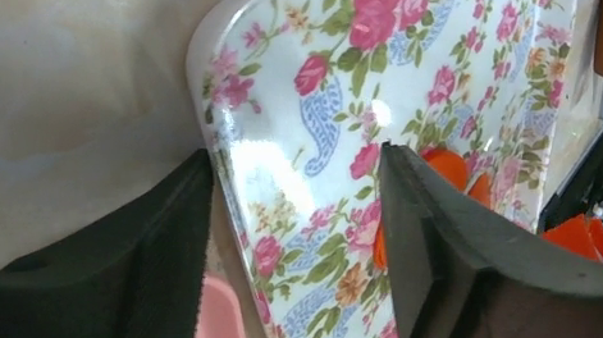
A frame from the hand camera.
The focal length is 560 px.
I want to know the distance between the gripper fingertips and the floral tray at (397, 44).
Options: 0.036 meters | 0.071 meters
0.071 meters
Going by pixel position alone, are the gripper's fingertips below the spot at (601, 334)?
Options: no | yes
no
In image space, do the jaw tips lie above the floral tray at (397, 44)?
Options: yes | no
no
